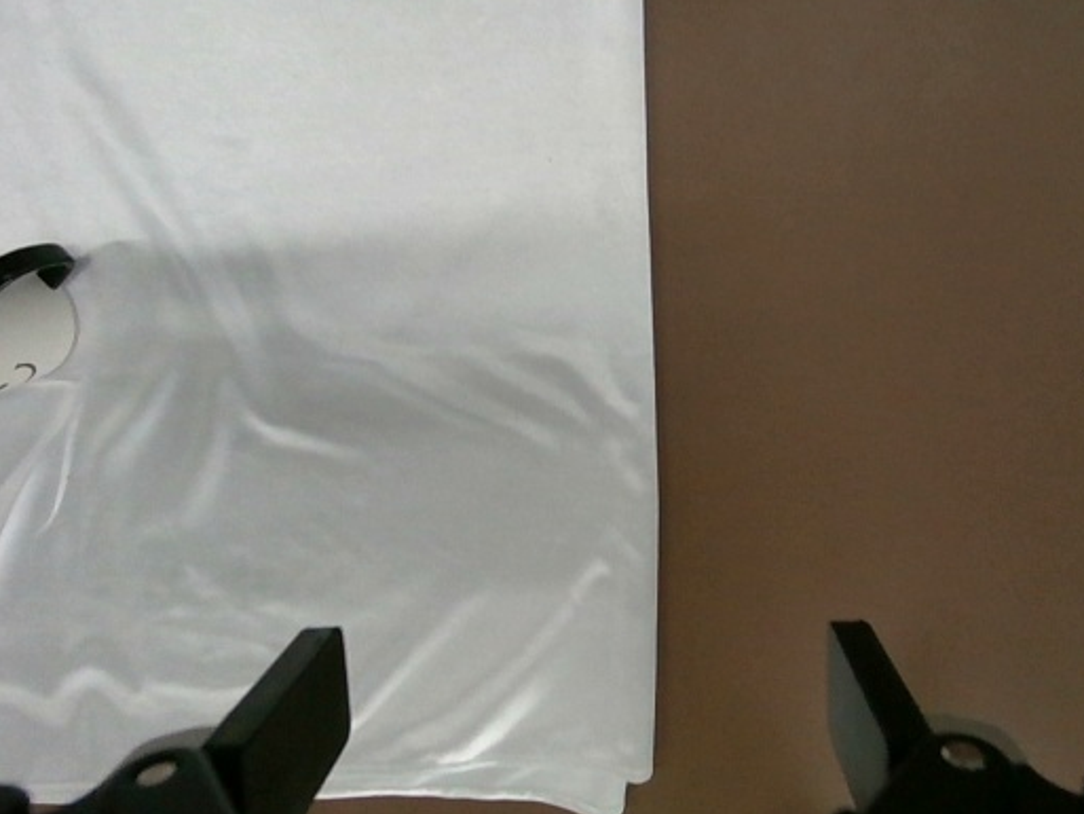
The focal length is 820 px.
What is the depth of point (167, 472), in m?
0.59
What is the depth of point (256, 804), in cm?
11.4
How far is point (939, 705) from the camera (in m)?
0.62
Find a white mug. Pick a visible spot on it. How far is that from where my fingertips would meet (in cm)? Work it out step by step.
Where the fingertips would meet: at (589, 633), depth ≈ 16.4 cm
White mug: at (20, 326), depth ≈ 51.9 cm
Ahead = object depth − fingertip depth = 51.9 − 16.4 = 35.5 cm
Right of the fingertips ≈ -38.9 cm
Down from the fingertips ≈ -6.5 cm
Distance = √(ahead² + right² + down²) = √(35.5² + (-38.9)² + (-6.5)²) = 53.1 cm
